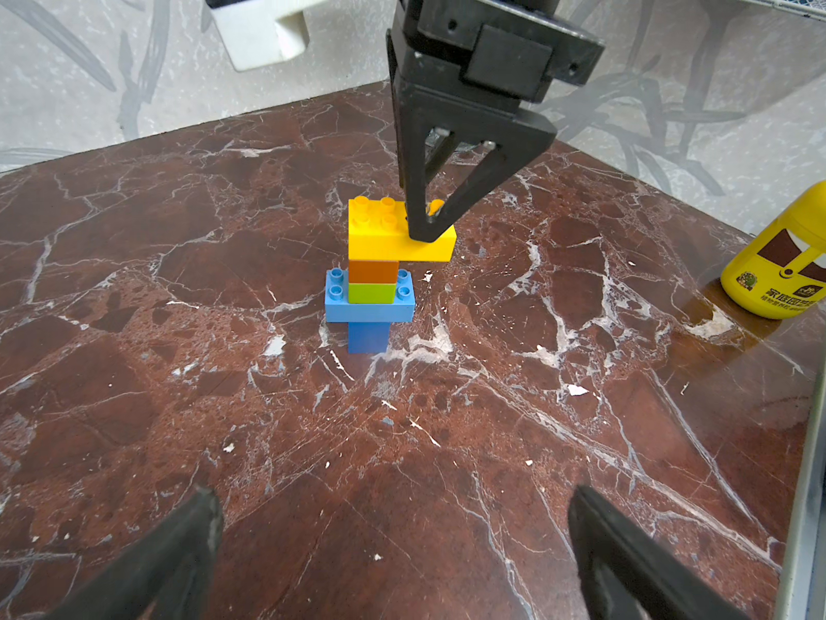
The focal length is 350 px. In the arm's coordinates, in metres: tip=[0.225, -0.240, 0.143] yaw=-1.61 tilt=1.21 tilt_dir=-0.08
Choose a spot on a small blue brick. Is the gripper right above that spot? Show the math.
Small blue brick: pixel (366, 334)
Where the gripper would land: (369, 576)
Error right in the image ~ -0.010 m
Error up in the image ~ 0.142 m
Image right, in the arm's axes = (cos(yaw), sin(yaw)) = (cos(-1.61), sin(-1.61)) = (-0.039, -0.999)
Image up, in the arm's axes = (-sin(yaw), cos(yaw)) = (0.999, -0.039)
Move = error right * image right + error up * image up = -0.010 * (-0.039, -0.999) + 0.142 * (0.999, -0.039) = (0.142, 0.004) m
New position = tip + move = (0.225, -0.240) + (0.142, 0.004) = (0.367, -0.236) m
Distance to move = sqrt(0.142**2 + 0.004**2) = 0.142 m
Lined up (within 0.02 m)? 0.142 >= 0.02, so no
